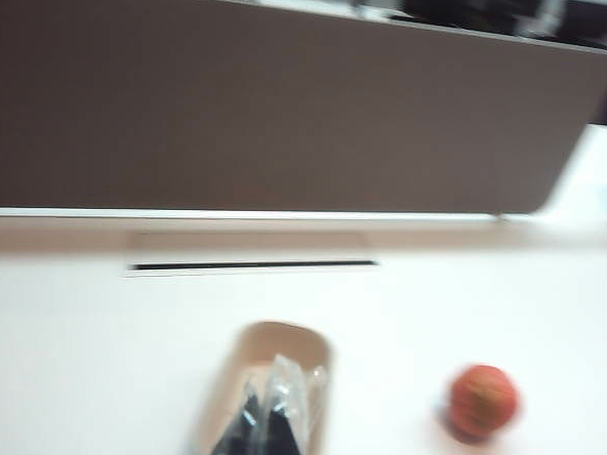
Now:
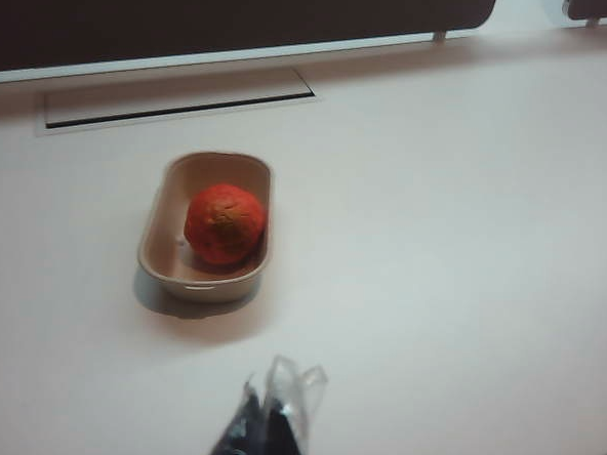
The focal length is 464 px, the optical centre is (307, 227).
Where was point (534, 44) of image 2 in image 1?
[591, 235]
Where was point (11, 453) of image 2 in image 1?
out of view
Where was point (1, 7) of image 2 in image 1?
[118, 161]
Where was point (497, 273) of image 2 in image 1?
out of view
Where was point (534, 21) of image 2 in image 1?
[591, 209]
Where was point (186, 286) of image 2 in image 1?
out of view
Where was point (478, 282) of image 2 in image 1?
out of view
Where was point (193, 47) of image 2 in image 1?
[271, 206]
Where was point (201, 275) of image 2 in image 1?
out of view
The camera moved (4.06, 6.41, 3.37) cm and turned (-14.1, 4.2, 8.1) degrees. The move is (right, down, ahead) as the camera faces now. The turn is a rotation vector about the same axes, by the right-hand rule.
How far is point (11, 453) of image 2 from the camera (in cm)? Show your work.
Same point in image 1: out of view, so can't triangulate
Depth ≈ 31.7 cm
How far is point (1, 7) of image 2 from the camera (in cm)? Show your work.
Same point in image 1: (118, 161)
Lens distortion: small
Corrected for the turn = (118, 161) rotated by (14.1, -4.2, -8.1) degrees = (47, 67)
Parallax in y = 67 − 7 = 60 px
Pixels from centre = 67 − 227 = -160 px
Depth = (focal length × move down − pixels from centre × move ahead) ÷ parallax = (464 × 6.41 − (-160) × 3.37) ÷ 60 = (2974.24 − (-539.2)) ÷ 60 = 3513.44 ÷ 60 = 58.6 cm
